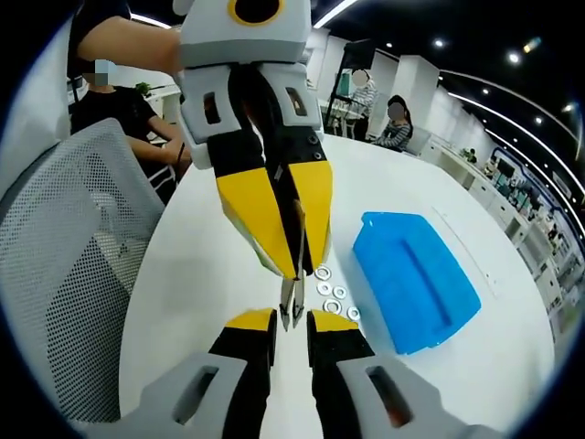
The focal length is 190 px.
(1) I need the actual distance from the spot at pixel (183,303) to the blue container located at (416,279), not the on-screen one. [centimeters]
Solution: Approximately 28.0 centimeters.
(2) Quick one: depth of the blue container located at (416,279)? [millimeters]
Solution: The depth is 219 millimeters.
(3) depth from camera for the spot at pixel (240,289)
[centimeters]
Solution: About 17.5 centimeters from the camera.
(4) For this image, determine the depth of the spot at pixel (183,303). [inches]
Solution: Close to 5.8 inches.
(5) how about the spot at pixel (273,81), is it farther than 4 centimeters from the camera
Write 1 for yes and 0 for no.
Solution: 1
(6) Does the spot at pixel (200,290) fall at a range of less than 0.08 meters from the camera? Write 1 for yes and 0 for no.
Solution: 0
